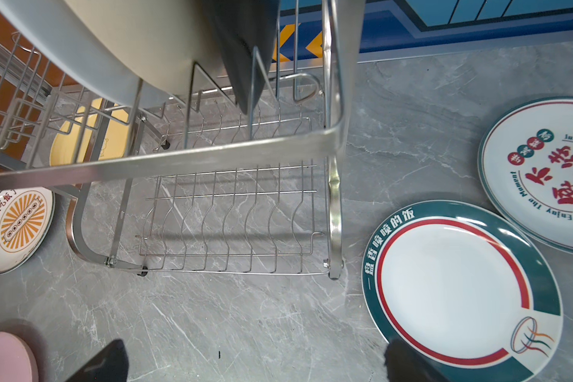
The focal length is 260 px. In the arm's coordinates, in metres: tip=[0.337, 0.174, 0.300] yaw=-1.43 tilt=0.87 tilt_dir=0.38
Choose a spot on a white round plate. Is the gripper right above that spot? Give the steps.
White round plate: at (462, 289)
Spot straight below the gripper: (309, 322)
Gap right in the picture ≈ 0.187 m
Gap up in the picture ≈ 0.036 m
Picture right, in the arm's axes = (cos(yaw), sin(yaw)) = (cos(-1.43), sin(-1.43)) = (0.140, -0.990)
Picture up, in the arm's axes = (-sin(yaw), cos(yaw)) = (0.990, 0.140)
Move = gap right × picture right + gap up × picture up = 0.187 × (0.140, -0.990) + 0.036 × (0.990, 0.140) = (0.062, -0.180) m
New position = tip + move = (0.337, 0.174) + (0.062, -0.180) = (0.399, -0.006) m
Distance to move = √(0.062² + (-0.180)²) = 0.190 m
Lined up (within 0.02 m)? 0.190 ≥ 0.02, so no
